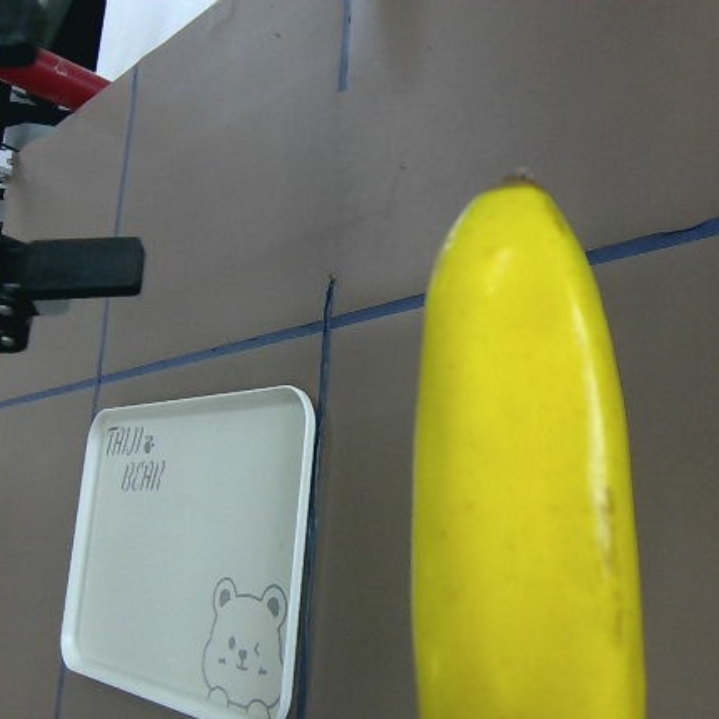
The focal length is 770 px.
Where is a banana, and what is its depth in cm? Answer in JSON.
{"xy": [524, 543], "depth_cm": 11.7}
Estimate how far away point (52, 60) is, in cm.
110.8
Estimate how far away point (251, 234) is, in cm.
71.3
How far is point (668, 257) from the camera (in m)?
0.43
